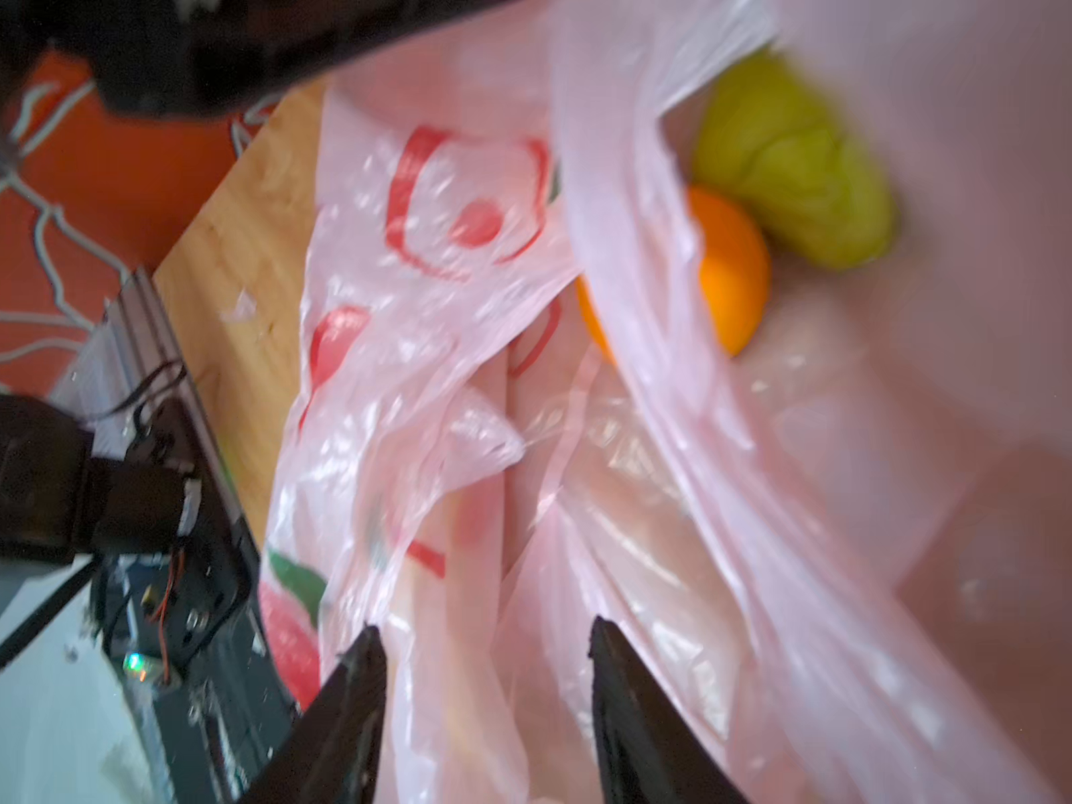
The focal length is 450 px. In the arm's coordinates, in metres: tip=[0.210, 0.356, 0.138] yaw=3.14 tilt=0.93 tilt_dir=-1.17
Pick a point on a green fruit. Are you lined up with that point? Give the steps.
Green fruit: at (779, 157)
Spot straight below the gripper: (615, 606)
Error right in the picture ≈ 0.088 m
Error up in the picture ≈ 0.148 m
Picture right, in the arm's axes = (cos(yaw), sin(yaw)) = (cos(3.14), sin(3.14)) = (-1.000, 0.002)
Picture up, in the arm's axes = (-sin(yaw), cos(yaw)) = (-0.002, -1.000)
Move = error right × picture right + error up × picture up = 0.088 × (-1.000, 0.002) + 0.148 × (-0.002, -1.000) = (-0.088, -0.148) m
New position = tip + move = (0.210, 0.356) + (-0.088, -0.148) = (0.122, 0.208) m
Length of the move = √((-0.088)² + (-0.148)²) = 0.172 m
Lined up (within 0.02 m)? 0.172 ≥ 0.02, so no
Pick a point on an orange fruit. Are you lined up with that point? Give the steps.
Orange fruit: at (734, 260)
Spot straight below the gripper: (615, 606)
Error right in the picture ≈ 0.067 m
Error up in the picture ≈ 0.118 m
Picture right, in the arm's axes = (cos(yaw), sin(yaw)) = (cos(3.14), sin(3.14)) = (-1.000, 0.002)
Picture up, in the arm's axes = (-sin(yaw), cos(yaw)) = (-0.002, -1.000)
Move = error right × picture right + error up × picture up = 0.067 × (-1.000, 0.002) + 0.118 × (-0.002, -1.000) = (-0.067, -0.118) m
New position = tip + move = (0.210, 0.356) + (-0.067, -0.118) = (0.143, 0.238) m
Length of the move = √((-0.067)² + (-0.118)²) = 0.136 m
Lined up (within 0.02 m)? 0.136 ≥ 0.02, so no
